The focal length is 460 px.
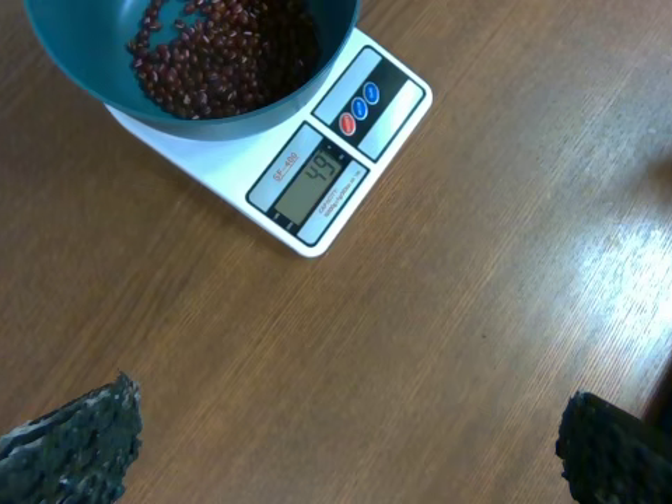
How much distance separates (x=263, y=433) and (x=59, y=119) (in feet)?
0.842

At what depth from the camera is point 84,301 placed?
0.303 meters

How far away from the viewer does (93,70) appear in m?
0.256

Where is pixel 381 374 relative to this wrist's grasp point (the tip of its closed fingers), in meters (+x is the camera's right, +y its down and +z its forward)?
(0.027, 0.048, 0.209)

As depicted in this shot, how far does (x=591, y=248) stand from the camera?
0.326 meters

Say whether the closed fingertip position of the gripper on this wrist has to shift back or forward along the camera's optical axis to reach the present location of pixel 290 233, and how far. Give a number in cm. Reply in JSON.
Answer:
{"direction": "forward", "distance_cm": 20.4}

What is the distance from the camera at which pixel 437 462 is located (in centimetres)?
29.6

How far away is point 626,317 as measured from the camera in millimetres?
319

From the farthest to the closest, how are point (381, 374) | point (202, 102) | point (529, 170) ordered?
point (529, 170), point (381, 374), point (202, 102)

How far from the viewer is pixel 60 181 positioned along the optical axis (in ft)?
1.038

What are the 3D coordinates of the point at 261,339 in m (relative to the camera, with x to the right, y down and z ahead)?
(-0.049, 0.058, 0.304)

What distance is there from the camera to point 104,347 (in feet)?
0.980

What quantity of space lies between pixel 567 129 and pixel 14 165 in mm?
400

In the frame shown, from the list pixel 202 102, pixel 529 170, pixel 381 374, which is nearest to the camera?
pixel 202 102

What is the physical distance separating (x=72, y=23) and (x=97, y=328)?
7.12 inches

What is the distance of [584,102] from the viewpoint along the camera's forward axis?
34.7 centimetres

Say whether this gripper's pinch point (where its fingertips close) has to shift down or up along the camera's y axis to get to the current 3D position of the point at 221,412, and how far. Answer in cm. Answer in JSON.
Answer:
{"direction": "down", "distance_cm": 6.9}

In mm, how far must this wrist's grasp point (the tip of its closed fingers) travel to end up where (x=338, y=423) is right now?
216

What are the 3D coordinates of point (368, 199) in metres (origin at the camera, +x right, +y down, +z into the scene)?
(0.024, -0.037, 0.324)

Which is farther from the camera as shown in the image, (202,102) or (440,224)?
(440,224)

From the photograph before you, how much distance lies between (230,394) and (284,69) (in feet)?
0.695

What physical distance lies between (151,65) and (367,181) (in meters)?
0.154

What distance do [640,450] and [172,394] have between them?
27.8cm

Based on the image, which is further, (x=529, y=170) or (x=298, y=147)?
(x=529, y=170)

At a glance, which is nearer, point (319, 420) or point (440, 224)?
point (319, 420)

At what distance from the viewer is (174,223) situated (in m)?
0.315

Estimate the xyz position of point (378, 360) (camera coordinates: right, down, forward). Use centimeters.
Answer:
(2.9, 7.3, 30.5)
